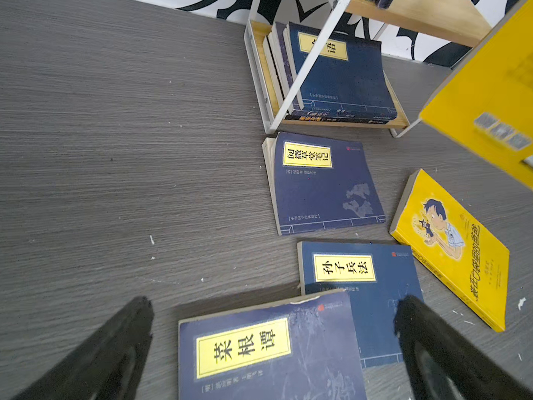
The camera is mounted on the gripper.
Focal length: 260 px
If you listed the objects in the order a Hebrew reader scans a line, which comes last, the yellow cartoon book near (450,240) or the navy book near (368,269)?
the navy book
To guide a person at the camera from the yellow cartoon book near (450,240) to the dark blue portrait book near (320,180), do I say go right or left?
left
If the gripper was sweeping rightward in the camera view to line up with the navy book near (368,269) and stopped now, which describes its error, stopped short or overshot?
stopped short
